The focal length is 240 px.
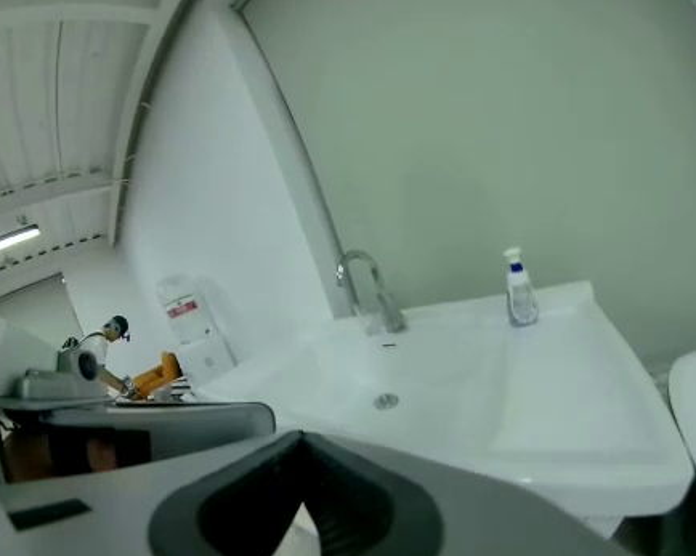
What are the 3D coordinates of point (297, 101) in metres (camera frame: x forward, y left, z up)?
(0.880, 0.181, 0.720)

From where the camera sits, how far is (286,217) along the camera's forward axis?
2.880 feet

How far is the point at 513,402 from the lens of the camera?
275mm

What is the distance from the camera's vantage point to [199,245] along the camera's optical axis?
1303 mm

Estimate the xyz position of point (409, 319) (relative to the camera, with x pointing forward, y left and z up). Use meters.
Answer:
(0.684, -0.178, -0.116)

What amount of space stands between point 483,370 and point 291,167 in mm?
880

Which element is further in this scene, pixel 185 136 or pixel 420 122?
pixel 185 136

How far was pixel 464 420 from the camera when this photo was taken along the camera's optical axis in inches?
11.47

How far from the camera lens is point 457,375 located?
0.408 metres

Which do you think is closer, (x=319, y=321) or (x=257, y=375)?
(x=257, y=375)

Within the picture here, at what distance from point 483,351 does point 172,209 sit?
6.026 feet

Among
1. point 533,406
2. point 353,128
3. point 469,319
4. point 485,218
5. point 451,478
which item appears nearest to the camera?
point 451,478

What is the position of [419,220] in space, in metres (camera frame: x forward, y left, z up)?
(0.781, -0.229, 0.187)

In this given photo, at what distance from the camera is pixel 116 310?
104.98 inches

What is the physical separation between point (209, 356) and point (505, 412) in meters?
1.543

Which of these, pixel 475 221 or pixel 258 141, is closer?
pixel 475 221

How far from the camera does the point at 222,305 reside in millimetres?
1346

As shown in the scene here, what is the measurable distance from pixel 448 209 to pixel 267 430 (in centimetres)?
77.1

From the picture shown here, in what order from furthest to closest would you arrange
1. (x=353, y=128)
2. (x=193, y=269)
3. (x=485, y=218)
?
(x=193, y=269), (x=353, y=128), (x=485, y=218)

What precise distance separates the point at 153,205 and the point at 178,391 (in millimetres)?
1529

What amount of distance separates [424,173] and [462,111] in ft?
0.711

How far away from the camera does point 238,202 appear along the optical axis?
39.51 inches

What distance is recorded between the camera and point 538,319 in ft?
1.539
